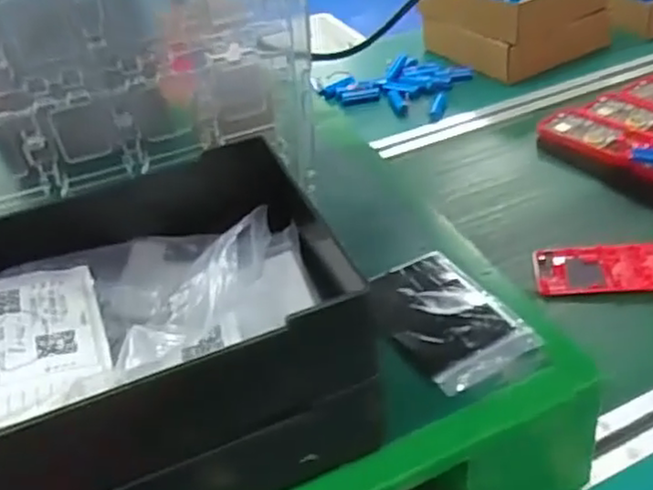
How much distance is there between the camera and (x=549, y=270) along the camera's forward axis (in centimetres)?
61.2

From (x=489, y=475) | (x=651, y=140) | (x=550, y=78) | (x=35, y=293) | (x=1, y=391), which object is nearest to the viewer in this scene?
(x=1, y=391)

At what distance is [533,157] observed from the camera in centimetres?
77.3

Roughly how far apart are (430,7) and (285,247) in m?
0.692

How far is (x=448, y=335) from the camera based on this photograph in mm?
411

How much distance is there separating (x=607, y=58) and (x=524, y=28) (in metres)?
0.155

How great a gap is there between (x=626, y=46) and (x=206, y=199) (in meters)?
0.729

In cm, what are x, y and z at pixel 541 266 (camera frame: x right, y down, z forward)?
(19.6, 2.0, 62.1)

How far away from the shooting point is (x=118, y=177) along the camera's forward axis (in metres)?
0.407

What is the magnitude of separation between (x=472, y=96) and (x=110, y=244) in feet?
1.969

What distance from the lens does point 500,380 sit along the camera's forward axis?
1.262ft

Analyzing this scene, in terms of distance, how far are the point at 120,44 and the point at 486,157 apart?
52.9 centimetres

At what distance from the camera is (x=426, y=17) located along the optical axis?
98.8 cm

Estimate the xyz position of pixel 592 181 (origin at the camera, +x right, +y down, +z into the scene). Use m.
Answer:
(0.284, -0.068, 0.720)

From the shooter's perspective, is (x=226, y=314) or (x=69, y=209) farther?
(x=69, y=209)

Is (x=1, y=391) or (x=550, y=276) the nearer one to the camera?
(x=1, y=391)

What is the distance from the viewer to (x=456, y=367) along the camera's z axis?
15.54 inches

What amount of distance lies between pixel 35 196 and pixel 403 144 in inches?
19.30

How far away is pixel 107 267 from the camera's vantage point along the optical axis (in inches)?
15.50

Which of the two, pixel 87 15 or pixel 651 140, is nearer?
pixel 87 15

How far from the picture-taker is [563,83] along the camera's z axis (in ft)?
2.947

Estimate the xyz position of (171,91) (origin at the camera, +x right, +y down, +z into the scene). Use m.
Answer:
(-0.082, -0.081, 0.376)

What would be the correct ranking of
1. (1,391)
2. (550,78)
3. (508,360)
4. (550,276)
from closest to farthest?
(1,391), (508,360), (550,276), (550,78)
